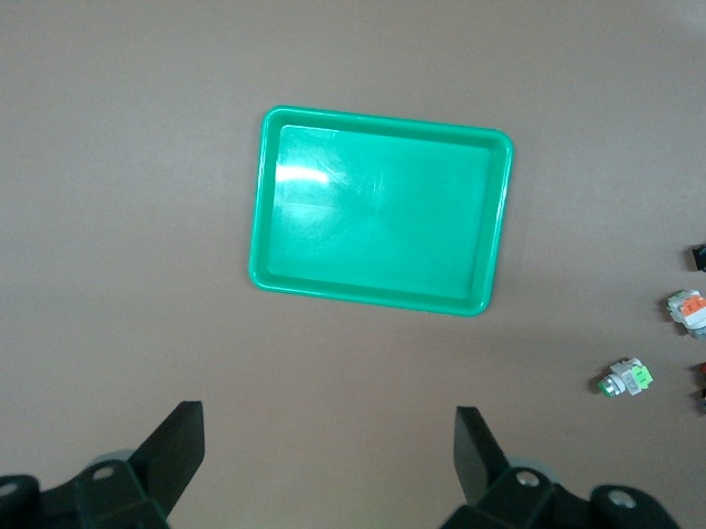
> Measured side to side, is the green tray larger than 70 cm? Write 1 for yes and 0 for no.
0
